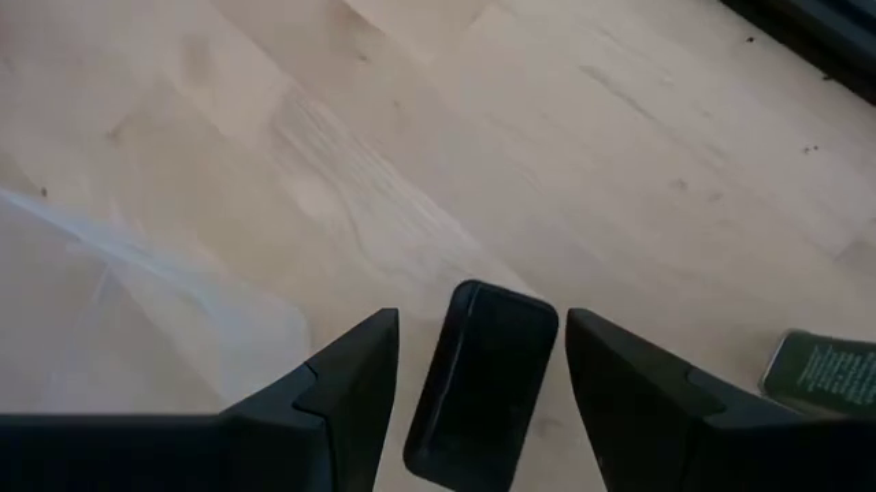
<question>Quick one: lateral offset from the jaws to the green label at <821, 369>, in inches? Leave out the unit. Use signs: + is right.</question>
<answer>+5</answer>
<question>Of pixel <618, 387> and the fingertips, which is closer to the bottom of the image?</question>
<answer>pixel <618, 387></answer>
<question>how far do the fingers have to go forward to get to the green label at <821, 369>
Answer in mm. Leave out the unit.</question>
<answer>35</answer>
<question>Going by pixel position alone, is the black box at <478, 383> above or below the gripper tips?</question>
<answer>below</answer>
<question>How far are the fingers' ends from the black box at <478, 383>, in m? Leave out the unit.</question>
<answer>0.02</answer>
